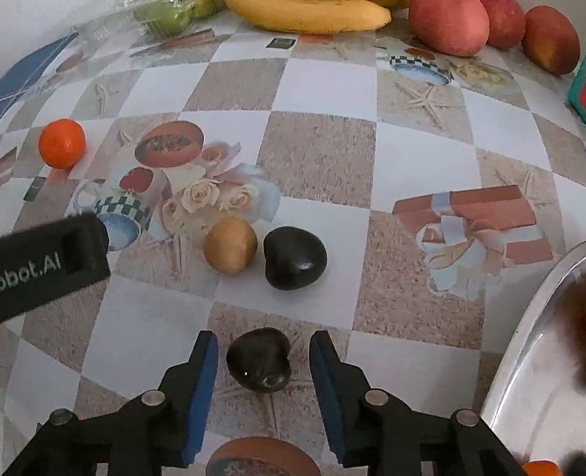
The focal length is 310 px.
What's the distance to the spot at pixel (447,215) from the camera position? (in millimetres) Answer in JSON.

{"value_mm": 153}

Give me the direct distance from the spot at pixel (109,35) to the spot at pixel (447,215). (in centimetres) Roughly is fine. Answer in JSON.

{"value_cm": 43}

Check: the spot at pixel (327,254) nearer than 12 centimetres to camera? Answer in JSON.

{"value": false}

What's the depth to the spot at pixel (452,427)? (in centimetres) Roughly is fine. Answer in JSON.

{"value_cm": 6}

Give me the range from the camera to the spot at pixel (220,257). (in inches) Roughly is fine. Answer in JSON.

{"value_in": 5}

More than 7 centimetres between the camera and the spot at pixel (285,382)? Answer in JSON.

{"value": true}

